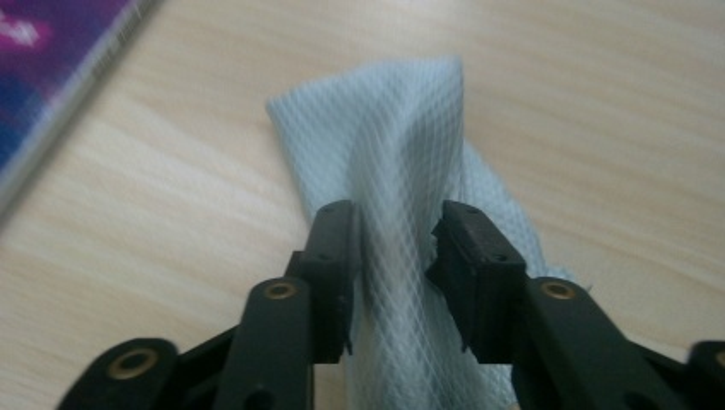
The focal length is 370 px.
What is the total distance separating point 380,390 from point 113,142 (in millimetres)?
121

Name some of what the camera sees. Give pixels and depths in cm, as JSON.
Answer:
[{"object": "cloth", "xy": [402, 128], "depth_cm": 8.7}]

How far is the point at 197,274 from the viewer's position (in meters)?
0.117

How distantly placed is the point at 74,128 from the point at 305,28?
93 mm

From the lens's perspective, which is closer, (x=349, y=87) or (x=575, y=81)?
(x=349, y=87)

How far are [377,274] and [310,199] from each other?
0.030 metres

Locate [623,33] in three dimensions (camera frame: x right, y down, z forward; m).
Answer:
(0.117, -0.077, 0.165)

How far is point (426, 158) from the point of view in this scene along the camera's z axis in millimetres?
90

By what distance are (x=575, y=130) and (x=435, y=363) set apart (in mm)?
115

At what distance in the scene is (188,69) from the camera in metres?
0.141

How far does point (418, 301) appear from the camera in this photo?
8.1 centimetres

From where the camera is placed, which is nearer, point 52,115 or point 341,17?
point 52,115

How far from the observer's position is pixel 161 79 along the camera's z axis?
0.139 metres

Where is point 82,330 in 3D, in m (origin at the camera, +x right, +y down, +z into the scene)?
(-0.082, 0.037, 0.109)

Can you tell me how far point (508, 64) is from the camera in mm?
154

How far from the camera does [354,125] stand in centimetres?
9.5

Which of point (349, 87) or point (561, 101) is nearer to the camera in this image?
point (349, 87)

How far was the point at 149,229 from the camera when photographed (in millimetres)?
120
